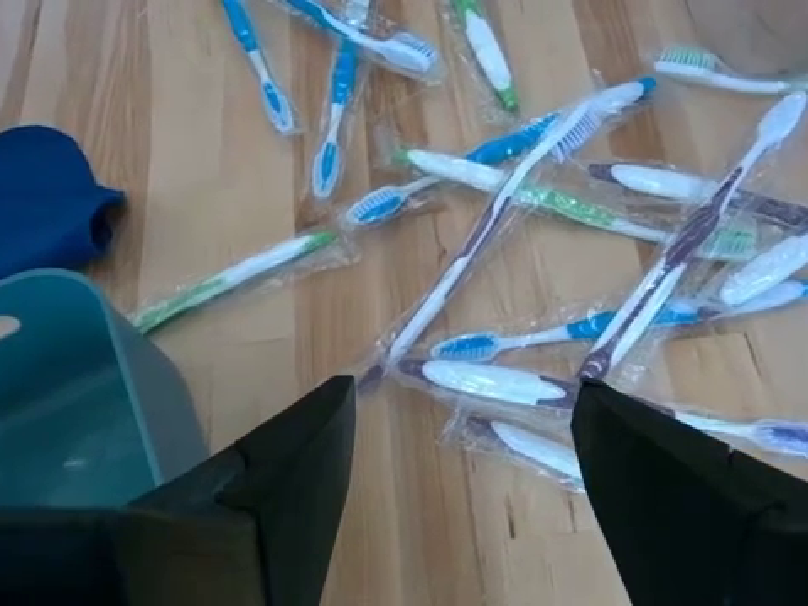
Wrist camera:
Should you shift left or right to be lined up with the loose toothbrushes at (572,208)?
Right.
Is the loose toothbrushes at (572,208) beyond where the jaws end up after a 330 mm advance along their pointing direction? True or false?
False.
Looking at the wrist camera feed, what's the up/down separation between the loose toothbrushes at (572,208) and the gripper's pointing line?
Up 4 mm.
